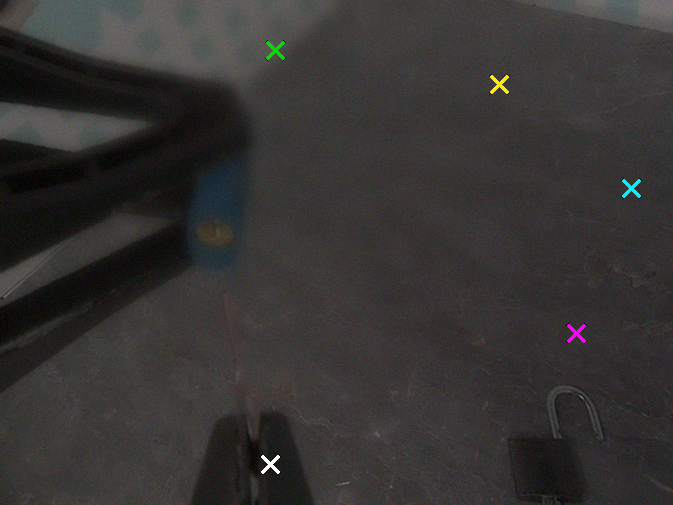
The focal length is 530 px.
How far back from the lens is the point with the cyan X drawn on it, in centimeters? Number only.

43.1

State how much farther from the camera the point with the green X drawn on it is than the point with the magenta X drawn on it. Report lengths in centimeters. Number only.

34.8

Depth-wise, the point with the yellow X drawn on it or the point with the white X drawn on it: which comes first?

point with the white X drawn on it

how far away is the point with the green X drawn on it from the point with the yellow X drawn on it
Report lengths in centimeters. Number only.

34.5

